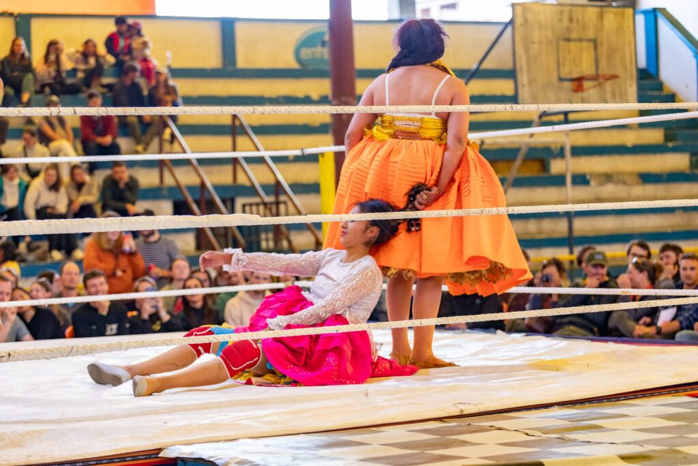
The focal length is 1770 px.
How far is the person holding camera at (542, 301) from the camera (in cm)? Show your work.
Edge pixels: (558, 259), (533, 332)
True size ≈ 37.8 cm
Size in pixels = √((558 - 533)² + (332 - 259)²) = 77 px
Distance from the camera = focal length · true size / size in pixels = 1770 · 37.8 / 77 = 868.9 cm
